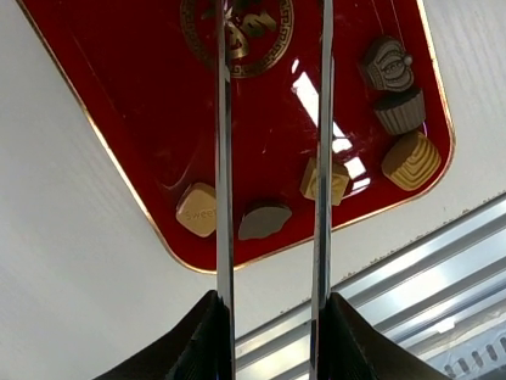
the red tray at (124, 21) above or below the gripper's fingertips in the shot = above
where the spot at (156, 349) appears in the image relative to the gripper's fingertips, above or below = below
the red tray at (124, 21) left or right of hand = left
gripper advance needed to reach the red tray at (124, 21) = 14.8 cm
